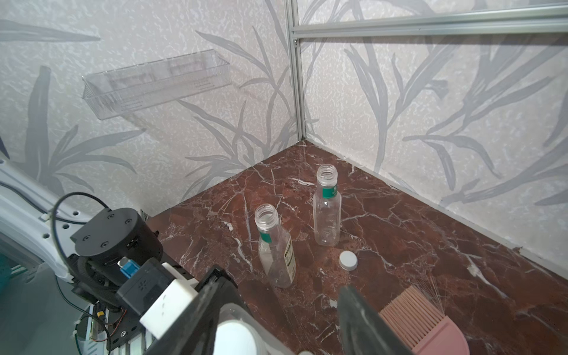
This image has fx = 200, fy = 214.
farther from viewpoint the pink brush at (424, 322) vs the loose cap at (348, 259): loose cap
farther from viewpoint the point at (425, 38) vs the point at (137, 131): point at (137, 131)
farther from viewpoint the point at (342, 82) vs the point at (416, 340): point at (342, 82)
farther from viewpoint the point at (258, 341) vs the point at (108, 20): point at (108, 20)
